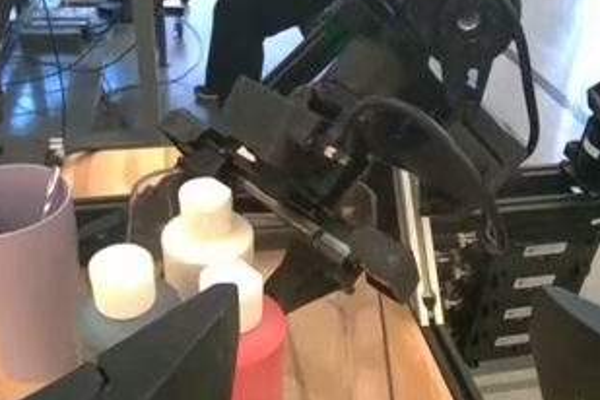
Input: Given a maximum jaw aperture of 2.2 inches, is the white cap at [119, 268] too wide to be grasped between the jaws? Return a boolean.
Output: false
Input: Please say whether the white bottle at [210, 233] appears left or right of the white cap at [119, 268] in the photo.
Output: right
